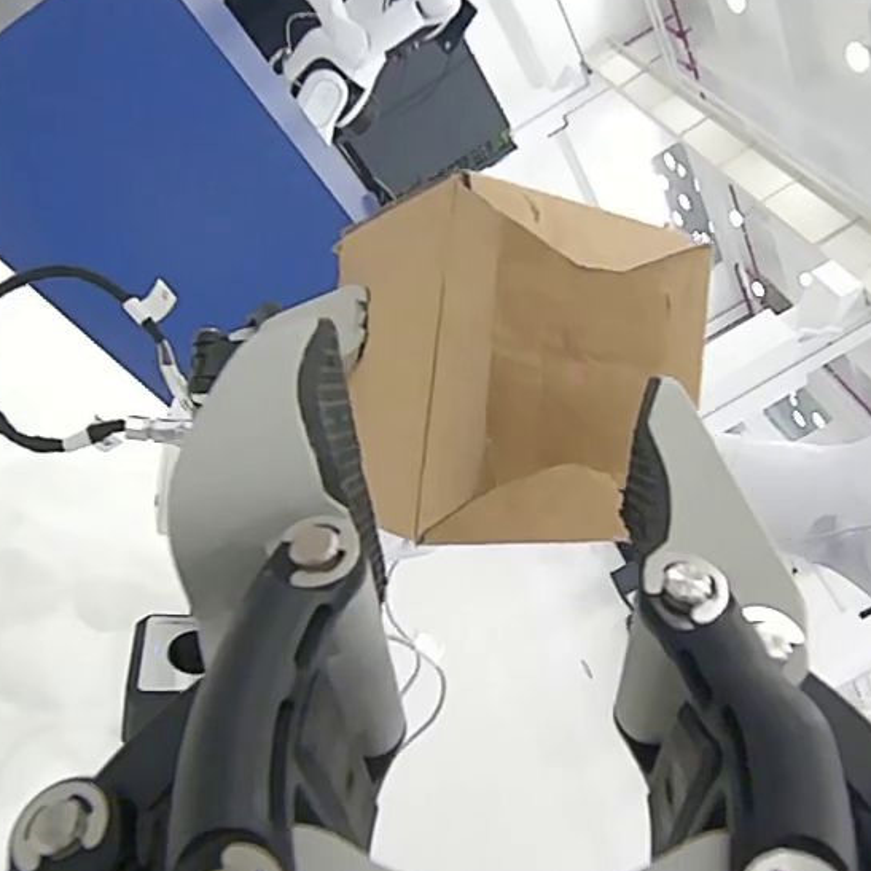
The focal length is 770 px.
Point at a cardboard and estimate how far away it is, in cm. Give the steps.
Position in the image: (526, 317)
Endpoints: (524, 190), (530, 542)
Apparent size = √((530 - 524)² + (542 - 190)²) = 352 px
True size ≈ 8.0 cm
Depth = focal length · true size / apparent size = 770 · 8.0 / 352 = 17.5 cm
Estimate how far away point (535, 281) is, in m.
0.17
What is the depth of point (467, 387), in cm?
16.4
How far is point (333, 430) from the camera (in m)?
0.11
